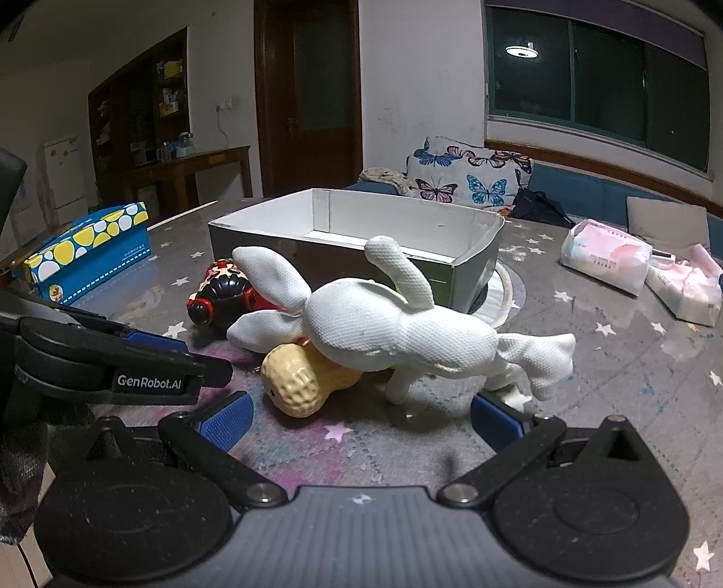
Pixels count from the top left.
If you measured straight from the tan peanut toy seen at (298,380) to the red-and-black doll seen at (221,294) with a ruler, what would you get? 0.118 m.
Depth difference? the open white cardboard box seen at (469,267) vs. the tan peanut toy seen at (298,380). 0.058 m.
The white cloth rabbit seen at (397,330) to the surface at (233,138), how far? 2.808 m.
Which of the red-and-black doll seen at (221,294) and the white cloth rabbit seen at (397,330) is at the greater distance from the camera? The red-and-black doll.
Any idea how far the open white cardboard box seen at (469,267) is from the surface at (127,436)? 0.231 m.
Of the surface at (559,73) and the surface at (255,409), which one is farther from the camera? The surface at (559,73).
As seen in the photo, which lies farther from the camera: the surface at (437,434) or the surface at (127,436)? The surface at (437,434).
